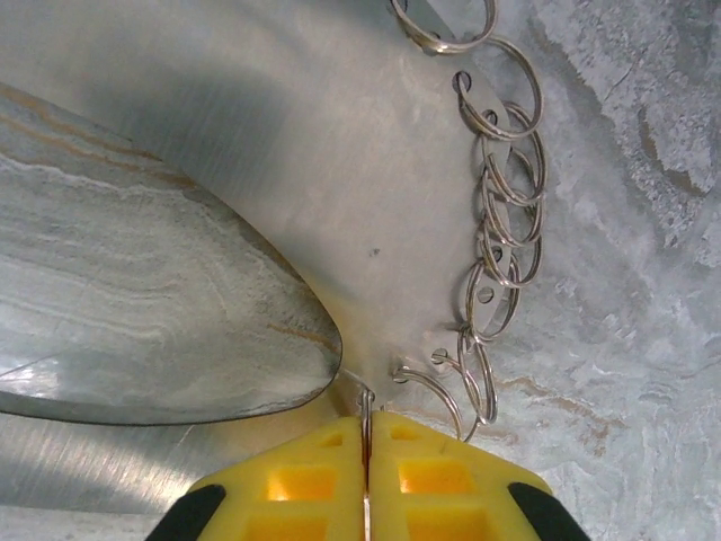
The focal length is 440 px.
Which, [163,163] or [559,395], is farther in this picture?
[559,395]

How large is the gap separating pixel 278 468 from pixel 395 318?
4.3 cm

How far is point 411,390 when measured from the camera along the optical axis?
0.358 ft

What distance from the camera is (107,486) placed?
88mm

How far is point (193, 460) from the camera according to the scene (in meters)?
0.093

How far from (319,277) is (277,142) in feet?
0.093

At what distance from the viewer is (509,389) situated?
0.121m

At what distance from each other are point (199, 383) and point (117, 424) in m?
0.017

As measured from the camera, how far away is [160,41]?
72 mm

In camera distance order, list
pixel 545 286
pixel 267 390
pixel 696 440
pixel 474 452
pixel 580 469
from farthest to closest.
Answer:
1. pixel 696 440
2. pixel 580 469
3. pixel 545 286
4. pixel 267 390
5. pixel 474 452

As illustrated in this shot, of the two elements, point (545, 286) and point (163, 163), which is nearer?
point (163, 163)

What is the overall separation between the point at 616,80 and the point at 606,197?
0.095 feet

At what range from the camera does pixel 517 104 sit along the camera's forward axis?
0.099 m

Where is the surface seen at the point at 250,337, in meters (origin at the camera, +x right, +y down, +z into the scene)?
(-0.023, 0.014, 0.091)

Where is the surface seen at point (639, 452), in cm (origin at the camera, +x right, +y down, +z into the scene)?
(9.6, 6.3, 15.1)

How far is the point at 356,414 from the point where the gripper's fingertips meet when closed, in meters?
0.012

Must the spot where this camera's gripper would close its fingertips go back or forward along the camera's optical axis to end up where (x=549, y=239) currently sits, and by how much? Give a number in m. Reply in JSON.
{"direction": "forward", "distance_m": 0.019}

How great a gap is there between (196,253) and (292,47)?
42mm

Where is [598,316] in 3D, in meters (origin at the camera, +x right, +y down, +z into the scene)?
(0.068, 0.013, 0.126)

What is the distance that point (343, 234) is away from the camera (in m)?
0.092

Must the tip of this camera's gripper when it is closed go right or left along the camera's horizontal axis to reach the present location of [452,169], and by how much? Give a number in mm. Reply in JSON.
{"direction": "right", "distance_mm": 19}

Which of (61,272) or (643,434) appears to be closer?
(61,272)

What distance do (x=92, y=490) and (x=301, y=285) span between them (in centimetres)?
5.8

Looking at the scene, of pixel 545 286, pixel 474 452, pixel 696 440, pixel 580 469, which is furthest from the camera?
pixel 696 440

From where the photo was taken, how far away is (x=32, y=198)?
0.235ft

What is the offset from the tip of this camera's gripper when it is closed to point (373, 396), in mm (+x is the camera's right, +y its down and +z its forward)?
(2, -6, 12)

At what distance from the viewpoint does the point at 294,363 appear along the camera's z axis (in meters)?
0.096
